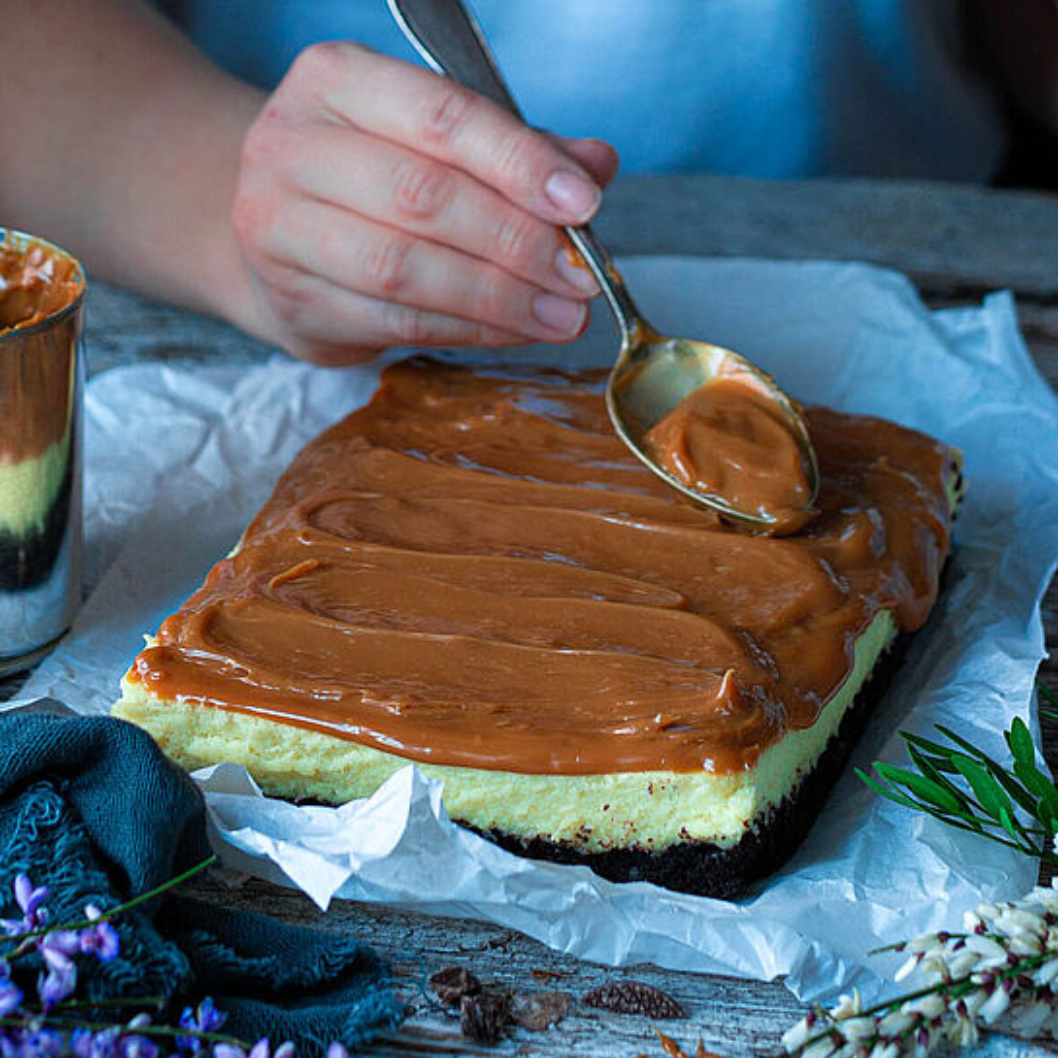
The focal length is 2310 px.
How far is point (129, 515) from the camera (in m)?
0.596
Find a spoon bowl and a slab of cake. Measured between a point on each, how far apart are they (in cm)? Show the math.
Spoon bowl: at (670, 385), depth: about 57.6 cm
Slab of cake: at (552, 626), depth: about 47.3 cm
Gap in the image plane: about 6.4 cm
Depth gap = 57.6 - 47.3 = 10.3 cm
Straight-line distance = sqrt(gap in the image plane^2 + depth gap^2) = sqrt(6.4^2 + 10.3^2) = 12.1 cm
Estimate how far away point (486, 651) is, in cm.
46.2
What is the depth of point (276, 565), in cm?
49.5
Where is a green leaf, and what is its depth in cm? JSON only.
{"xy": [921, 787], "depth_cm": 44.2}
